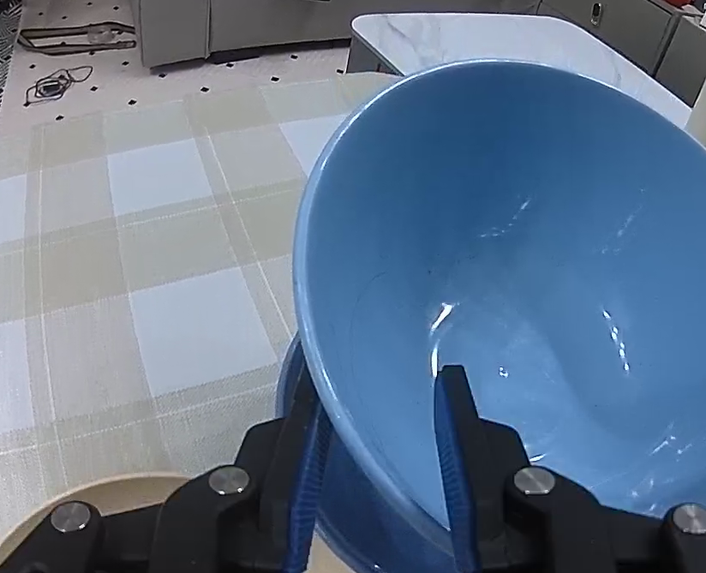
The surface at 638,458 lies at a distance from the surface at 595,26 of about 190.5 cm.
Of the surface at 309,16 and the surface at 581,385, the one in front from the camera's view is the surface at 581,385.
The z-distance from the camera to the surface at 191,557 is 6.8 cm.
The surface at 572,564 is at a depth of 6.4 cm.
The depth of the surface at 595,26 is 160.1 cm.
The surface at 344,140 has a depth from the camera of 14.8 cm.
